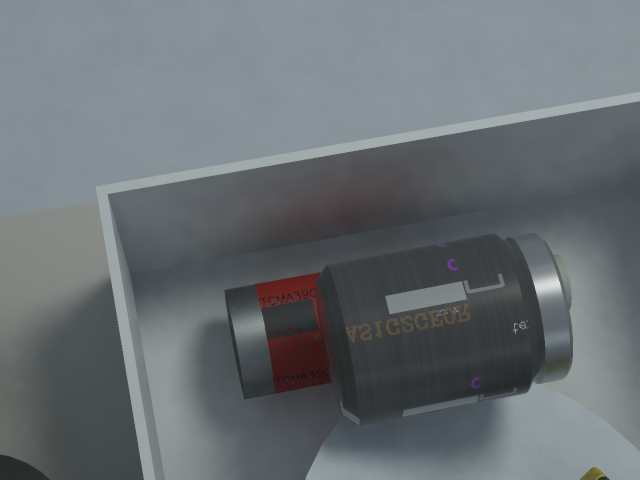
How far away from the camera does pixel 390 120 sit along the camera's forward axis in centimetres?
178.8

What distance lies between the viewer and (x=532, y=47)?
1.834 metres

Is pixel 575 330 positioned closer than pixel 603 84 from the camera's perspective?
Yes

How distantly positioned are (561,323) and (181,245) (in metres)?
0.214

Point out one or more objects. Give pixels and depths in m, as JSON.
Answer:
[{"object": "jar", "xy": [443, 326], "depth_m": 0.571}]

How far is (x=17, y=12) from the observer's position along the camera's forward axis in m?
1.818

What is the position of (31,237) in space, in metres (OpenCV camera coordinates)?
(-0.156, -0.001, 0.730)

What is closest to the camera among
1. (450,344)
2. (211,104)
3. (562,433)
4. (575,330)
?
(450,344)

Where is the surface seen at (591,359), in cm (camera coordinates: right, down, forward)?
(14.4, 6.4, 71.8)

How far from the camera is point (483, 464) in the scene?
0.653 meters

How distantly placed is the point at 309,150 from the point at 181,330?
0.144 m

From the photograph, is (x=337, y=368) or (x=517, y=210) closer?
(x=337, y=368)

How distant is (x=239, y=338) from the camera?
2.151 ft

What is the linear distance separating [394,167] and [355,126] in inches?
44.63

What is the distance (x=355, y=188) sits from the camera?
671 millimetres

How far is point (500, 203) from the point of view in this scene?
73.9 cm

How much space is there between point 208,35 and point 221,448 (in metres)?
1.193

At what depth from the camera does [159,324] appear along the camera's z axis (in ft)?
2.343
